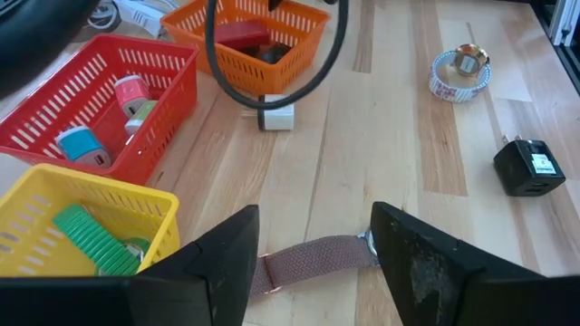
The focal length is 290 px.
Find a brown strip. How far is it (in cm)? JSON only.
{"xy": [317, 258], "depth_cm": 20.3}
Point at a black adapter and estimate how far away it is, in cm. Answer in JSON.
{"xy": [526, 167], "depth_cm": 23.3}
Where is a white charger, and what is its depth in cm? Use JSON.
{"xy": [276, 116], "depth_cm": 27.4}
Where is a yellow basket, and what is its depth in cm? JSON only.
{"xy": [54, 204], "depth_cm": 21.2}
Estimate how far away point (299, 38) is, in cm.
34.1
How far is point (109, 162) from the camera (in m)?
0.262
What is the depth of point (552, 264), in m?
0.219
